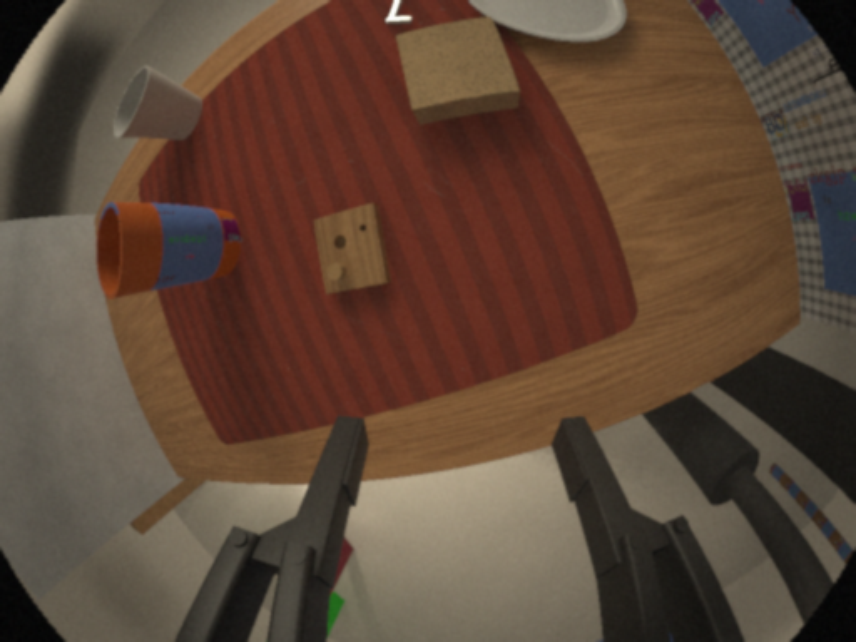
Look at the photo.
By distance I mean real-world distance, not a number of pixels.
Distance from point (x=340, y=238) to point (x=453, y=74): 15.7 cm
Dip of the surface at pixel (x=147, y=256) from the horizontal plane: 90 degrees
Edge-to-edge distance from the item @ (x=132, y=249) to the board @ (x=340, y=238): 9.8 cm
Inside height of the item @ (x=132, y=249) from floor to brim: 13.0 cm
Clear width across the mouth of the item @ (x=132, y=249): 7.0 cm
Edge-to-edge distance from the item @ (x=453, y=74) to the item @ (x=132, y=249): 20.0 cm
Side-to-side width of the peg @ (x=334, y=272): 1.3 cm
